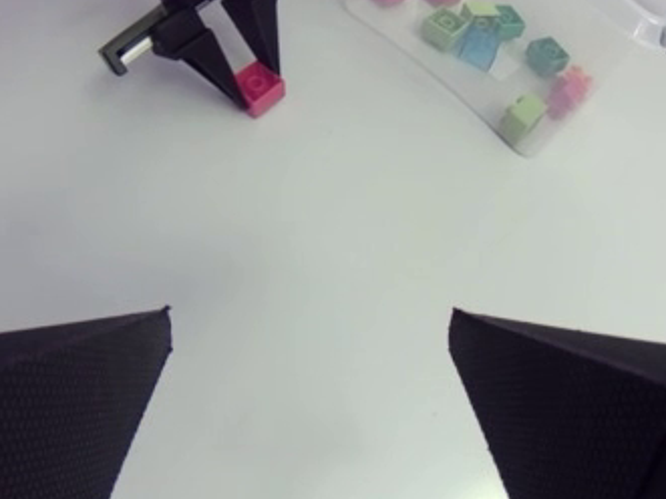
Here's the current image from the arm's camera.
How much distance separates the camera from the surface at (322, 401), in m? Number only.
0.267
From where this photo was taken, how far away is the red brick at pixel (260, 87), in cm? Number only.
32.4
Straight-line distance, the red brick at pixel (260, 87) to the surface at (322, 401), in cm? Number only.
22.5
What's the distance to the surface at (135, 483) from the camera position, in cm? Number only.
23.6
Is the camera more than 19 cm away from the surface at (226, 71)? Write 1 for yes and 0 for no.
1
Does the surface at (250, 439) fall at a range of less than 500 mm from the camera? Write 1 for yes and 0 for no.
1
